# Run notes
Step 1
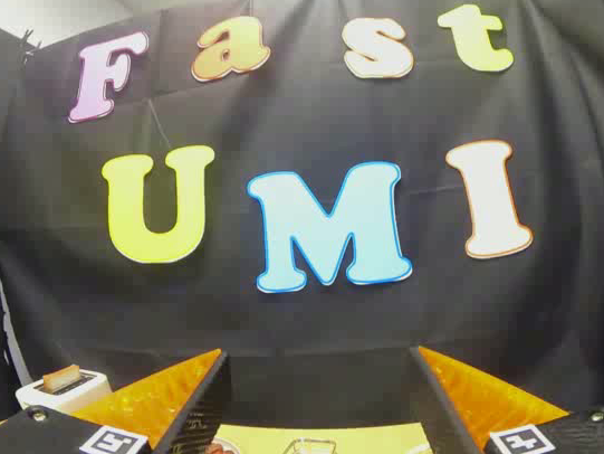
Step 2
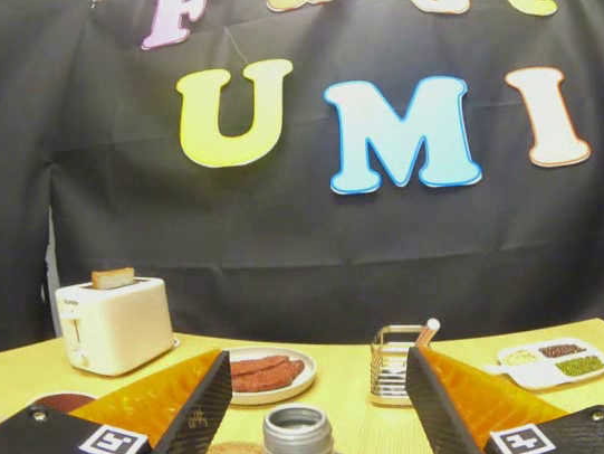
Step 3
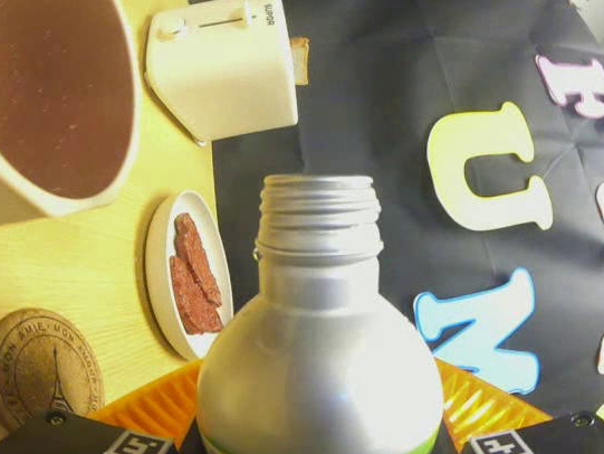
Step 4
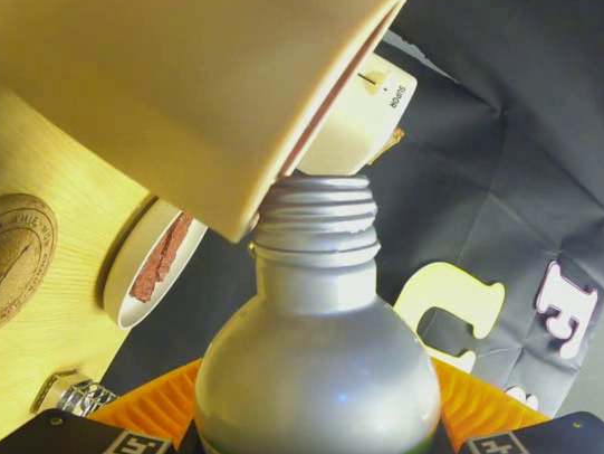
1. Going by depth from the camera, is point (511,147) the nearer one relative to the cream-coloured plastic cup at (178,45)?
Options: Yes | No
No
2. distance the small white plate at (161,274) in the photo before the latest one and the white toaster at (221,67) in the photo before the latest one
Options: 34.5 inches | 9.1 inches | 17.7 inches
9.1 inches
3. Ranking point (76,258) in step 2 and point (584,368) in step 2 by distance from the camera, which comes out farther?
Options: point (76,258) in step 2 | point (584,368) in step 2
point (76,258) in step 2
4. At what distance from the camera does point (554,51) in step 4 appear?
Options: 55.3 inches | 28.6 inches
28.6 inches
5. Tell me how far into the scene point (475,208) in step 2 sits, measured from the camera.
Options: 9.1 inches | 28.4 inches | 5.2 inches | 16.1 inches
28.4 inches
